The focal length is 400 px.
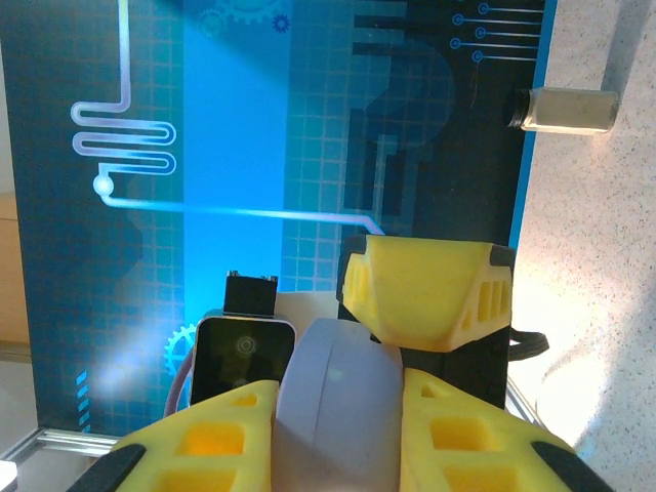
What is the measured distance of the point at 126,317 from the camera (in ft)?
2.647

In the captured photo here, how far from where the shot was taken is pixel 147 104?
0.724m

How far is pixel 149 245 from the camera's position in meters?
0.774

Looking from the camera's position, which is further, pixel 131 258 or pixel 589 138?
pixel 131 258

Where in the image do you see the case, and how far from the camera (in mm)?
(338, 400), 74 mm

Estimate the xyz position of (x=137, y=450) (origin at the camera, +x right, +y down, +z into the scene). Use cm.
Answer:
(-2.9, 3.1, 6.0)

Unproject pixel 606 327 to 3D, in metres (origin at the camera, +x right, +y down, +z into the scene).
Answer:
(0.288, 0.080, 0.412)

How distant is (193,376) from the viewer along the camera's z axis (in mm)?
162

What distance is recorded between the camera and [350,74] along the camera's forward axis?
0.690 m

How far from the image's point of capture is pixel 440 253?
9.2 cm

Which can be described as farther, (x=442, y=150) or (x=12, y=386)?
(x=12, y=386)

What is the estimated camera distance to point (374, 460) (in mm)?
58

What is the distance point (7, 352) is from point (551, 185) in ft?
7.498

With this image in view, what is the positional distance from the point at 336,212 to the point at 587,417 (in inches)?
18.76

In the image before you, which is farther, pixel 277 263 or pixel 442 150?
pixel 277 263

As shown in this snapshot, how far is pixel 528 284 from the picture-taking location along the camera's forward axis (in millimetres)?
604

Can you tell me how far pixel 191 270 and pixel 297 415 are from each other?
75.2 cm

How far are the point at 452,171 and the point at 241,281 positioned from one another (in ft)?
1.991
